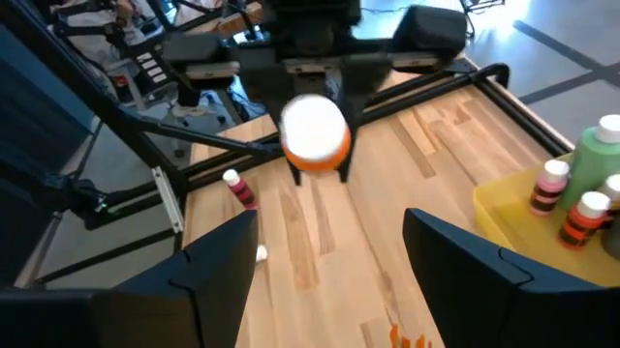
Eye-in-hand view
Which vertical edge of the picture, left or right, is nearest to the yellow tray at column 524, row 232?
Right
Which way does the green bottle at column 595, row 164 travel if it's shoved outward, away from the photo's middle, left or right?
Right
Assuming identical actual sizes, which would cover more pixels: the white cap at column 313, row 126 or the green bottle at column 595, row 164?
The white cap
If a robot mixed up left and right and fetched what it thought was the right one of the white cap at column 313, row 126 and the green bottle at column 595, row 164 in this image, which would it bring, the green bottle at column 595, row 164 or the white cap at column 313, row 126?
The white cap
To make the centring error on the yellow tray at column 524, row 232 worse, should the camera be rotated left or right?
Left
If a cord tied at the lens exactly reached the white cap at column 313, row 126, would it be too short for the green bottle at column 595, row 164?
Yes
